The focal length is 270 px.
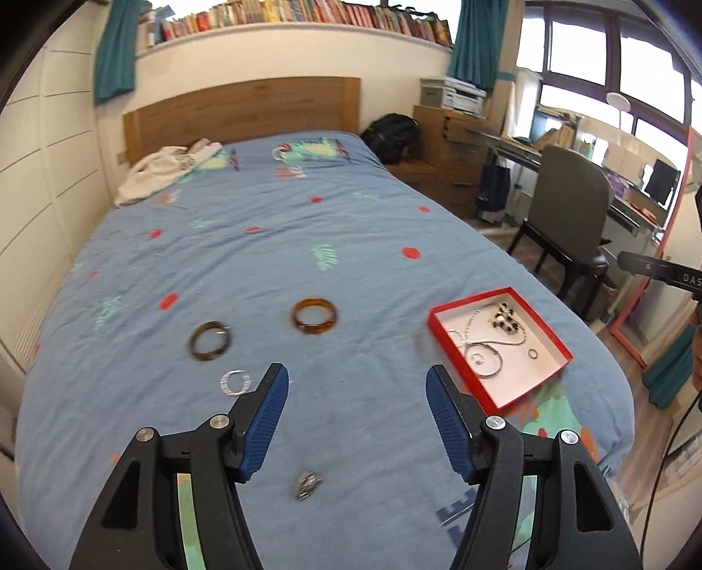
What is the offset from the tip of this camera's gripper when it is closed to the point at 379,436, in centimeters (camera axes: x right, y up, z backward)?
(2.9, -13.9, -17.7)

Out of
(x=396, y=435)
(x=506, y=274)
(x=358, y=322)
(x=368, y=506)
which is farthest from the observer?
(x=506, y=274)

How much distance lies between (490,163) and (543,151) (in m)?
0.914

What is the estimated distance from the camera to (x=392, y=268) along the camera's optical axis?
575mm

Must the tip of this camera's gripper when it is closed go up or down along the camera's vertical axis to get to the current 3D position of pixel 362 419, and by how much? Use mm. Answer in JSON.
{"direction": "down", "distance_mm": 121}

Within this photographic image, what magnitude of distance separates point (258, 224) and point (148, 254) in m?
0.330

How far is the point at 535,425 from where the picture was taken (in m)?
0.310

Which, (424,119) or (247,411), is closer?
(247,411)

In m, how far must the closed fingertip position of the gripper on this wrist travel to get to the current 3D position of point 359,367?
0.260

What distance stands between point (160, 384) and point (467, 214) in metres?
2.176

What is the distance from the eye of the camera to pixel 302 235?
659 mm

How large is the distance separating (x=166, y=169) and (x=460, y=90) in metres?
1.883

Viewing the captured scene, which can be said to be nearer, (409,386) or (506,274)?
(409,386)

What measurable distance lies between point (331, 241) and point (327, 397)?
40.3cm

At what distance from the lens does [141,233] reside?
659 mm

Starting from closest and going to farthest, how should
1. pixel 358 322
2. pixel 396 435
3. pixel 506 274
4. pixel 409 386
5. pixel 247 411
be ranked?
pixel 247 411, pixel 396 435, pixel 409 386, pixel 358 322, pixel 506 274

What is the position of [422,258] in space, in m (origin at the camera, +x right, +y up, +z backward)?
(0.155, 0.095, -0.616)

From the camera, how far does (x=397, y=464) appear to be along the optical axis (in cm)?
28.2

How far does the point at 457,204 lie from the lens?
1863mm

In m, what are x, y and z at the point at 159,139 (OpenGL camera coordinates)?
(-1.221, 0.988, -1.111)

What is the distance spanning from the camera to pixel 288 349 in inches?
15.67

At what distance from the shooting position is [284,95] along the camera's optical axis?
1270mm

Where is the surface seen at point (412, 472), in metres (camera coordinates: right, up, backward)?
(0.068, -0.211, -0.274)

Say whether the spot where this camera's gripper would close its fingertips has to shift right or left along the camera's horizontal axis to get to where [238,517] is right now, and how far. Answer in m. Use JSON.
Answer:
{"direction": "left", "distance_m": 0.026}

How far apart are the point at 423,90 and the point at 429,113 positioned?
0.244 m

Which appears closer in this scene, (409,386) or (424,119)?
(409,386)

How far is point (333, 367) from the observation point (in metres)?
0.379
